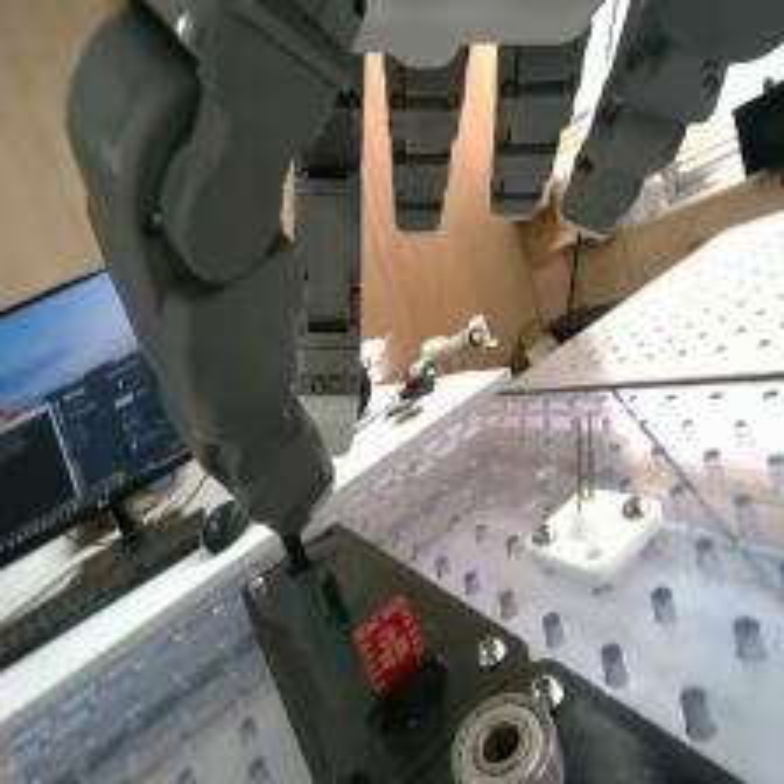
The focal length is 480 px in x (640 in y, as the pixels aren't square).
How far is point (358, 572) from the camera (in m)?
0.24
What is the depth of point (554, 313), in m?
3.32
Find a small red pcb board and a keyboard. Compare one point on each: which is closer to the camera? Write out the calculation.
Small red pcb board: at (390, 642), depth ≈ 15.2 cm
Keyboard: at (113, 572), depth ≈ 77.2 cm
Comparison: 15.2 < 77.2
Closer to the camera: small red pcb board
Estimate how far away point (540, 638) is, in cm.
16.4
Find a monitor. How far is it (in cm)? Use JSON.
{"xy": [85, 425], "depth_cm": 88.1}
